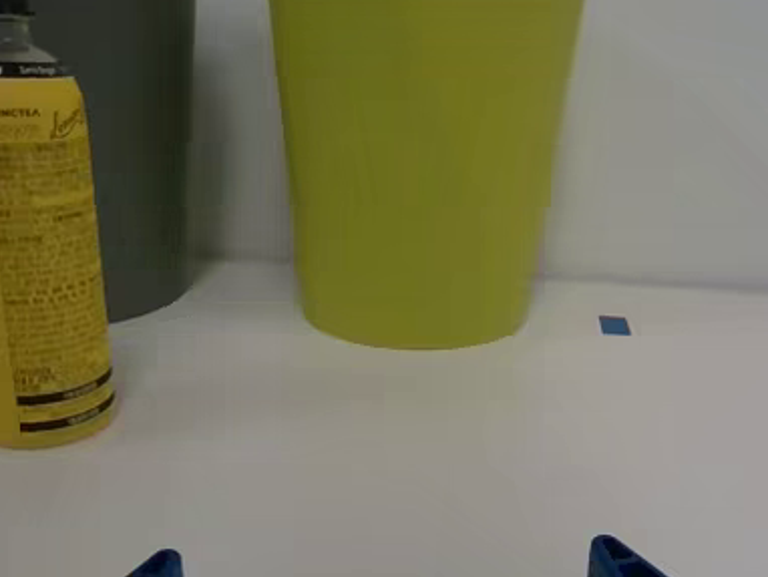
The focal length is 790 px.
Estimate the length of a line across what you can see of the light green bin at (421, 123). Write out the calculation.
Physical span ≈ 16.4 cm
Edge pixels: (286, 143), (553, 143)
Apparent span = 553 - 286 = 267 px
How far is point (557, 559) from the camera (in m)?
0.300
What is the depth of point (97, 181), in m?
0.481
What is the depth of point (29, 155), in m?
0.316
